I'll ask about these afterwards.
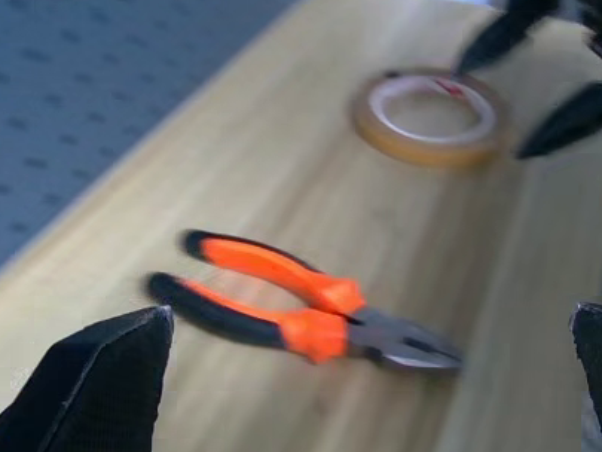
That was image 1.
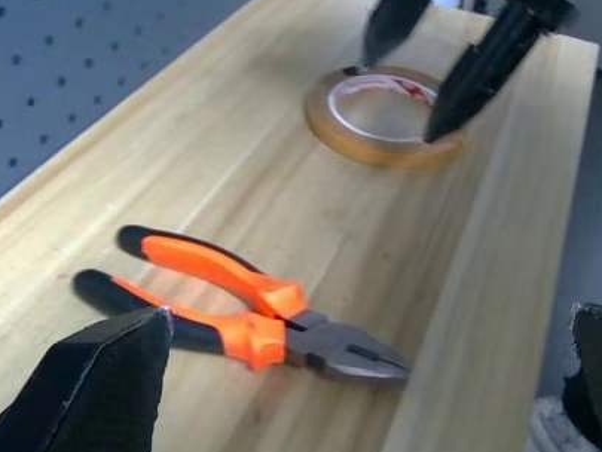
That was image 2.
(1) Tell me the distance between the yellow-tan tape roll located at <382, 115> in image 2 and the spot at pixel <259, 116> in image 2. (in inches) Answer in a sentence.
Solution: The yellow-tan tape roll located at <382, 115> in image 2 and the spot at pixel <259, 116> in image 2 sit about 3.3 inches from each other.
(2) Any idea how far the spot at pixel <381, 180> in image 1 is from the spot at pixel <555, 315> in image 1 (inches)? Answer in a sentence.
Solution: In the real scene, the spot at pixel <381, 180> in image 1 and the spot at pixel <555, 315> in image 1 are separated by 5.2 inches, point to point.
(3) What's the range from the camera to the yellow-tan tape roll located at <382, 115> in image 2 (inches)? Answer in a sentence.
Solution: The camera sees the yellow-tan tape roll located at <382, 115> in image 2 at a depth of 15.8 inches.
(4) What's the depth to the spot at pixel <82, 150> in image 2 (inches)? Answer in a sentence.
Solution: The spot at pixel <82, 150> in image 2 lies at roughly 13.9 inches from the camera.
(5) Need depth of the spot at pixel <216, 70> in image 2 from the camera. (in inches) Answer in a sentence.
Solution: The estimated depth of the spot at pixel <216, 70> in image 2 from the camera is 16.9 inches.
